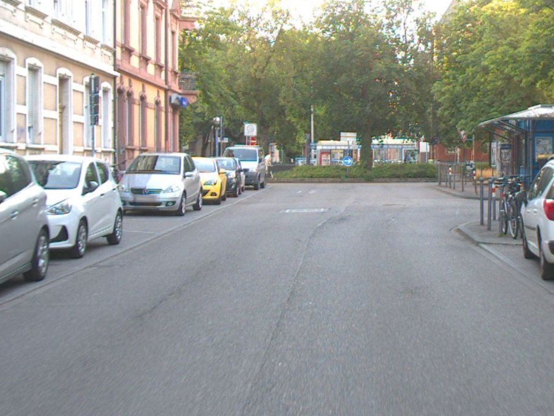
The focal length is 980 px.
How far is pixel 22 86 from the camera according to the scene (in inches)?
1056

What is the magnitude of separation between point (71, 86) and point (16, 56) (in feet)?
17.9

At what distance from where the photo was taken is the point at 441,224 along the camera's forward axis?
2207cm

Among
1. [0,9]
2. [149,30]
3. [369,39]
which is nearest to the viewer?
[0,9]

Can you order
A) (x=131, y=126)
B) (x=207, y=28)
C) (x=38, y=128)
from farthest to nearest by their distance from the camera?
1. (x=207, y=28)
2. (x=131, y=126)
3. (x=38, y=128)

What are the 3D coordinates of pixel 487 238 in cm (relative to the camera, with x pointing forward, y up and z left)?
(1778, -54, -388)

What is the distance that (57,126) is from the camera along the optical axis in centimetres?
3006

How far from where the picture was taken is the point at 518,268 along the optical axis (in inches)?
540

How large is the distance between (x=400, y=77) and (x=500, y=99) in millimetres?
14209

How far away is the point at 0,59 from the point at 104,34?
11.8m

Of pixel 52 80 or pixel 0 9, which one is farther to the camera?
pixel 52 80

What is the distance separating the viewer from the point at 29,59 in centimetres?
2739

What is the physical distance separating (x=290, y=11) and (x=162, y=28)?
589 inches

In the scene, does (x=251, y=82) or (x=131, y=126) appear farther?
(x=251, y=82)

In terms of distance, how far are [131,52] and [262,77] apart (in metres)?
21.4

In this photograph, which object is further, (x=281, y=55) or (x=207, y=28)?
(x=281, y=55)

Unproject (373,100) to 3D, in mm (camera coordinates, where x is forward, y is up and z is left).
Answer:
(62800, 6603, -6220)

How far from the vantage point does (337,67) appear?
6481cm

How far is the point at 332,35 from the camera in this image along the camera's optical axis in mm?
64971

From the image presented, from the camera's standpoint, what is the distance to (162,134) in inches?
1856

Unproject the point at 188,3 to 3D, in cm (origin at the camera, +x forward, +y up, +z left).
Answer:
(5103, 1009, 460)

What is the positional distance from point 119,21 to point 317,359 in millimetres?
32311

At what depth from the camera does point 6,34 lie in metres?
25.1
